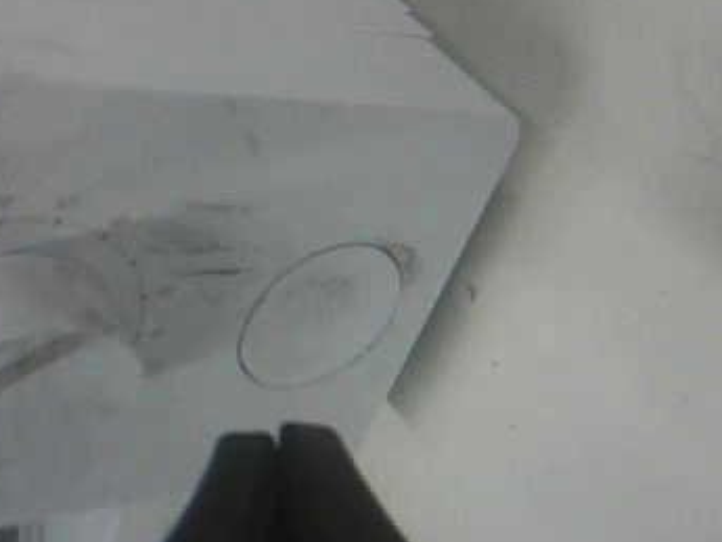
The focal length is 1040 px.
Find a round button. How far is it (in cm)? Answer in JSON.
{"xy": [323, 314], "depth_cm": 20.1}
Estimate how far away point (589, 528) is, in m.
0.21
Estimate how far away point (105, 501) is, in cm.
20.3
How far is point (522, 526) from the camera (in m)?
0.22
